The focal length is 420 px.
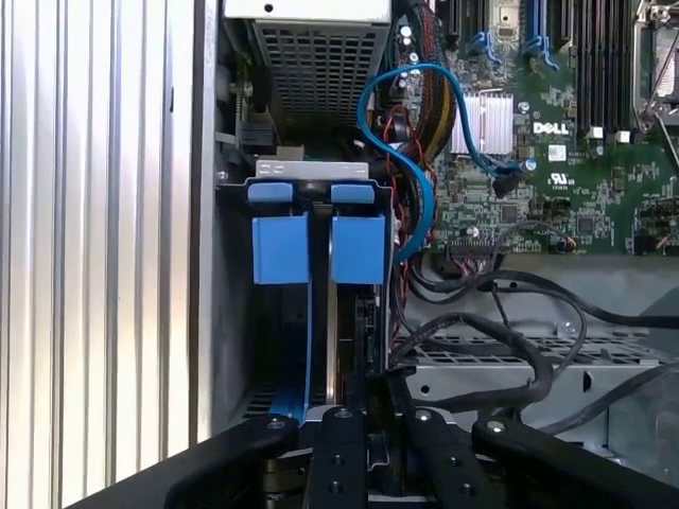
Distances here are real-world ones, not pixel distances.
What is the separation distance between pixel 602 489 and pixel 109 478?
0.335m

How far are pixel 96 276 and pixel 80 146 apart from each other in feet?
0.311

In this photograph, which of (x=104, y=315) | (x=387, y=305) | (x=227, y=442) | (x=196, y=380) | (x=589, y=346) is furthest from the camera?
(x=104, y=315)

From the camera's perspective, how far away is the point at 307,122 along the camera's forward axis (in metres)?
0.267

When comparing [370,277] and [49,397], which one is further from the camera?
[49,397]

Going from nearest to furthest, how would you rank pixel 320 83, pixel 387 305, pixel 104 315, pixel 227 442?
1. pixel 227 442
2. pixel 387 305
3. pixel 320 83
4. pixel 104 315

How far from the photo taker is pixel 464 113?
0.217 metres

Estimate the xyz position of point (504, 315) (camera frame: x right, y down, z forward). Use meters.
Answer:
(0.122, 0.041, 0.309)

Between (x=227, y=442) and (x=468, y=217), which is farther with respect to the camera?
(x=468, y=217)

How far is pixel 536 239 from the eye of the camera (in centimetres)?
30.9

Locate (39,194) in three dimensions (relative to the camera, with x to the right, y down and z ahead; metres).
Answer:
(-0.216, -0.047, 0.300)

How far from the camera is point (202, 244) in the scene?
0.153 meters

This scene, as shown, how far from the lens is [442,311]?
317 mm

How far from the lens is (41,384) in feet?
0.982

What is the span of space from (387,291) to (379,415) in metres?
0.054

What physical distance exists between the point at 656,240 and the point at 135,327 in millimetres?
385

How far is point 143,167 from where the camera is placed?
0.306 meters

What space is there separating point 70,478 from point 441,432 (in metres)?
0.321

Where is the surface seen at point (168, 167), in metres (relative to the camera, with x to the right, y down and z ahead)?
(-0.125, -0.068, 0.307)

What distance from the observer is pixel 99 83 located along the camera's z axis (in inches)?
11.98

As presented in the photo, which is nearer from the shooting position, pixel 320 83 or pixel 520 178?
pixel 320 83

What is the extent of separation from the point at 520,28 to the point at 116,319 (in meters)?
0.365

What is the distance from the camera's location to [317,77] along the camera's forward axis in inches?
8.01
